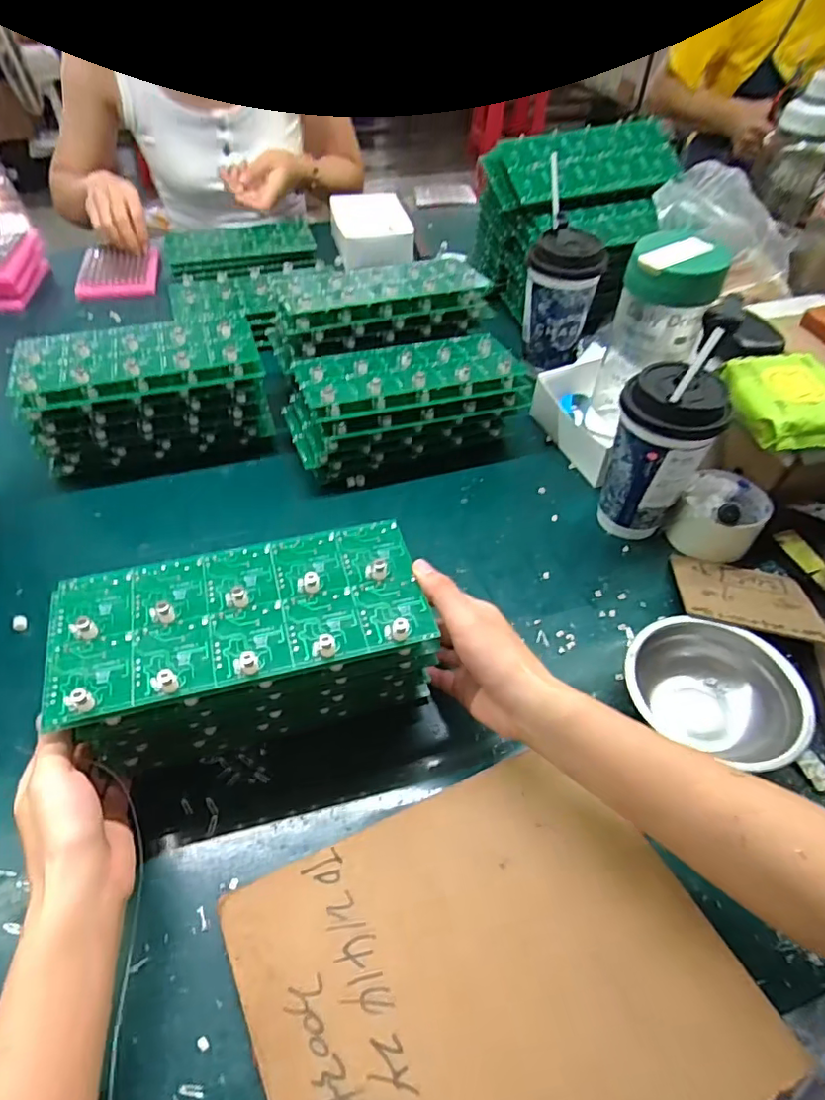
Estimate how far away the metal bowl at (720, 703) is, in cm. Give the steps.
Opposite edges: (628, 650), (815, 732)
True size ≈ 15.7 cm
Apparent size = sqrt((815 - 628)^2 + (732 - 650)^2) = 204 px
Focal length ≈ 570 px
Depth = focal length * true size / apparent size = 570 * 15.7 / 204 = 43.9 cm
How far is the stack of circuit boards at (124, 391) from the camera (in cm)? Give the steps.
Opposite edges: (12, 406), (263, 372)
True size ≈ 26.9 cm
Apparent size = sqrt((263 - 12)^2 + (406 - 372)^2) = 253 px
Depth = focal length * true size / apparent size = 570 * 26.9 / 253 = 60.6 cm
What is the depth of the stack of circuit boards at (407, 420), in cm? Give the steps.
Opposite edges: (285, 425), (532, 388)
True size ≈ 27.1 cm
Apparent size = sqrt((532 - 285)^2 + (425 - 388)^2) = 250 px
Depth = focal length * true size / apparent size = 570 * 27.1 / 250 = 61.8 cm
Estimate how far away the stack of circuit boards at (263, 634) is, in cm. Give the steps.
Opposite edges: (41, 691), (435, 616)
True size ≈ 28.3 cm
Apparent size = sqrt((435 - 41)^2 + (691 - 616)^2) = 401 px
Depth = focal length * true size / apparent size = 570 * 28.3 / 401 = 40.2 cm
